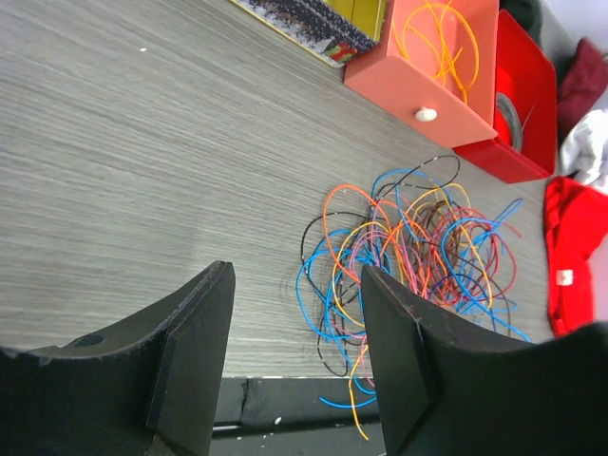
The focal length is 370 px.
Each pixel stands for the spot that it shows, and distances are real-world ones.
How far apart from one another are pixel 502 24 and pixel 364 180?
0.323 metres

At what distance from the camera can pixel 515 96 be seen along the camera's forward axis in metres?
0.605

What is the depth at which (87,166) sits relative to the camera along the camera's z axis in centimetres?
23.0

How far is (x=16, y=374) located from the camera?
4.1 cm

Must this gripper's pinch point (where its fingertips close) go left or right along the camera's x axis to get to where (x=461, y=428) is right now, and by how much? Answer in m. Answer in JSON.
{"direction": "right", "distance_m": 0.030}

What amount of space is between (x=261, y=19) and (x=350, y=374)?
327 millimetres

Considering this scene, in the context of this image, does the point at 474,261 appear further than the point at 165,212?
Yes

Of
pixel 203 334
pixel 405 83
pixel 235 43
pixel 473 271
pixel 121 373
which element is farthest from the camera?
pixel 473 271

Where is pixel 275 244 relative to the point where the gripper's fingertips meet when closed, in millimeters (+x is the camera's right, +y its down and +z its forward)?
(-21, -6, 160)

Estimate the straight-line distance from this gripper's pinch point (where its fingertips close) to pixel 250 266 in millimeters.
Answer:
150

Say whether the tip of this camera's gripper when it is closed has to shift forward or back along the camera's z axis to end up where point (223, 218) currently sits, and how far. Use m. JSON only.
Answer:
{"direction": "forward", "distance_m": 0.134}

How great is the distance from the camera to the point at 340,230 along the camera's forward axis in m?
0.351

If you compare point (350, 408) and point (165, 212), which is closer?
point (165, 212)

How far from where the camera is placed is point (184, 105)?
10.67 inches

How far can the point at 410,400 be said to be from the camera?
0.278 ft

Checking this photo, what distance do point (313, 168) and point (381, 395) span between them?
9.84 inches

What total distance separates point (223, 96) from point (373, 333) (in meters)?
0.232

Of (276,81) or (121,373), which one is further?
(276,81)

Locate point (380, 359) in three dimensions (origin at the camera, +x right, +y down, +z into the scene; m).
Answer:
(0.023, 0.040, 0.115)

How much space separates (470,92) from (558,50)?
0.458 metres

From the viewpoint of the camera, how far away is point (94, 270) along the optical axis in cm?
22.9

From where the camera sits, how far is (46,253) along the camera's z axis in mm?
214

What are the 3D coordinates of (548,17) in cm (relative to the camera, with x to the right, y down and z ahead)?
(48.2, -42.0, 72.9)

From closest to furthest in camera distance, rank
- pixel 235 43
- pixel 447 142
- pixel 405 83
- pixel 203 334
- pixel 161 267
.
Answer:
pixel 203 334 → pixel 161 267 → pixel 235 43 → pixel 405 83 → pixel 447 142

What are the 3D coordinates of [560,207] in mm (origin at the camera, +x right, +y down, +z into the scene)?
(453, -40, 653)

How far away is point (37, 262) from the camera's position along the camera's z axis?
212 millimetres

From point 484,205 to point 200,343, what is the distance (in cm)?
51.2
